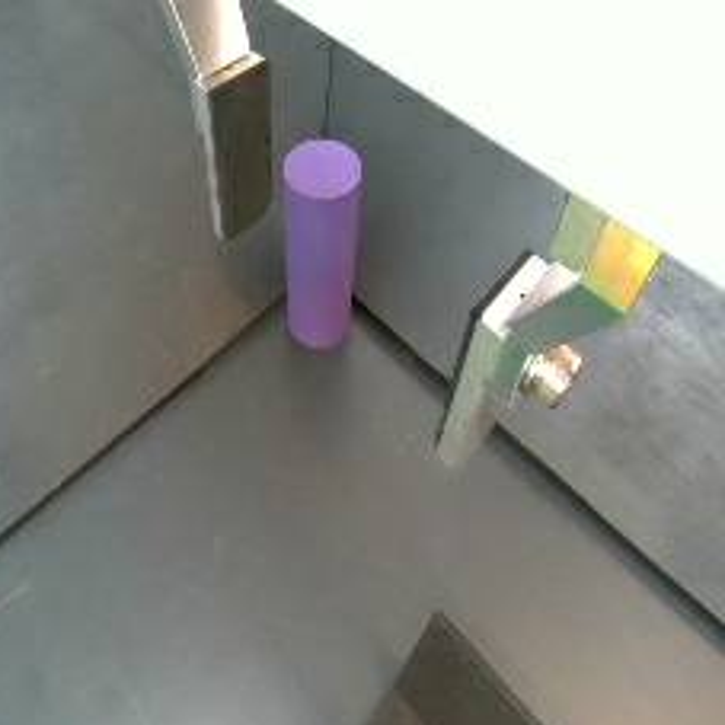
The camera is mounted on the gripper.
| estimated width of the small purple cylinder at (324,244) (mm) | 46 |
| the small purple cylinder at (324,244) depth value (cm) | 32.1 |
